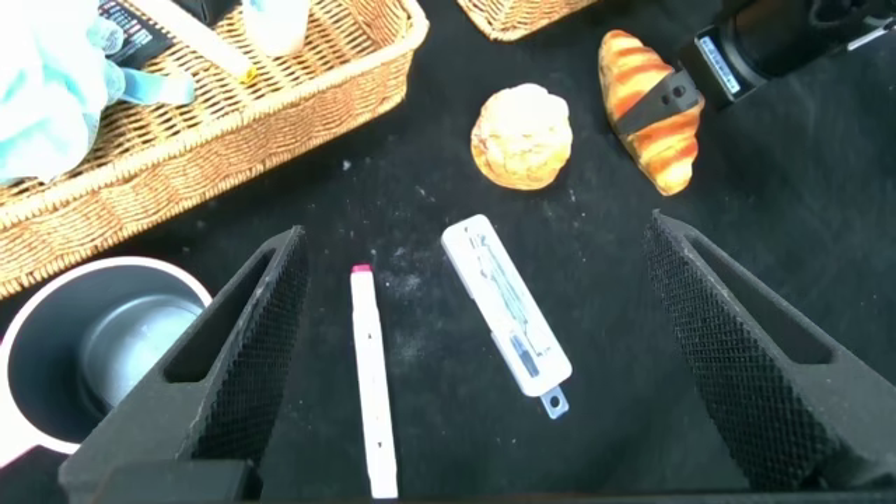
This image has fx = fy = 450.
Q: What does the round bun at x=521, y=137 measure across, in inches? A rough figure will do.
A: 3
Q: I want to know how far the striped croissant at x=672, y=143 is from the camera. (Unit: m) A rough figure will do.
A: 0.37
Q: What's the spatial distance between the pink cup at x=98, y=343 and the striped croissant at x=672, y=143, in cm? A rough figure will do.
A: 42
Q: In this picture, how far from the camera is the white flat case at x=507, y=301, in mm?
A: 305
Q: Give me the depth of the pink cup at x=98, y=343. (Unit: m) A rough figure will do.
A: 0.25
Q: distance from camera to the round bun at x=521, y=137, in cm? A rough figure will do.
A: 31
